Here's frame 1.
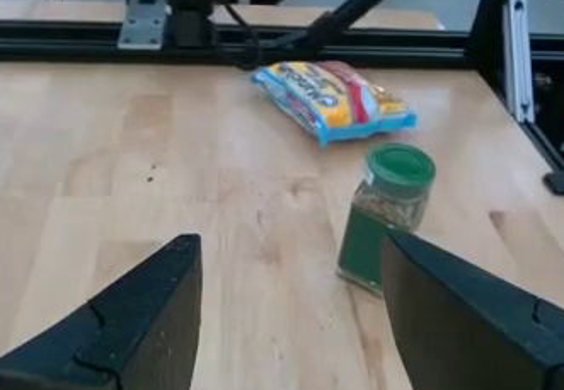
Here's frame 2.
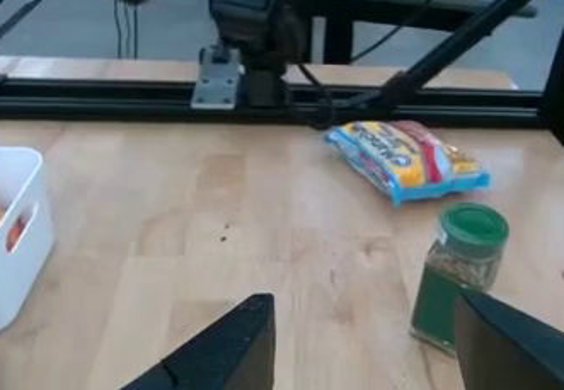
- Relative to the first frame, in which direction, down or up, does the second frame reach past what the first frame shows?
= up
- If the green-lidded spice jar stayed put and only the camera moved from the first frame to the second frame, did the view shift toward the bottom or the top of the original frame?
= the top
